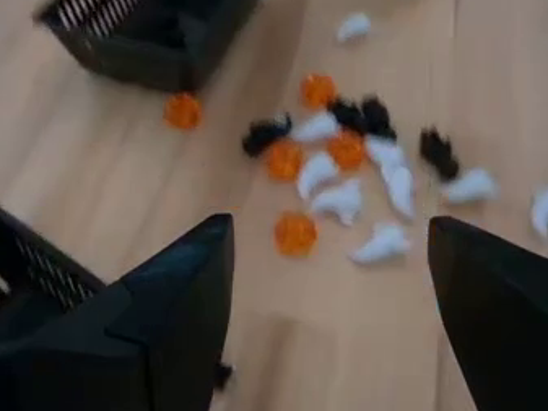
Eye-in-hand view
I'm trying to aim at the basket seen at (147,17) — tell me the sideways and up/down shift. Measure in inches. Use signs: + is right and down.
-5.0, -0.6

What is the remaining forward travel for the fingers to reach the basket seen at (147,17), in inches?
12.7

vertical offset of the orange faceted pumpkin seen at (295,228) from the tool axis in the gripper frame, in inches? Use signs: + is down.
3.3

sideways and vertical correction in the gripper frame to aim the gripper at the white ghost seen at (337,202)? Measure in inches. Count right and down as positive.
0.5, 2.9

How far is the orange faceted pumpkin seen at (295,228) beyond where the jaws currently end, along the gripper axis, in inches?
6.4

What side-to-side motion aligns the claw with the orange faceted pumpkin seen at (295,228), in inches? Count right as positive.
-0.5

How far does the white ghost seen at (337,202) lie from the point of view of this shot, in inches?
11.7

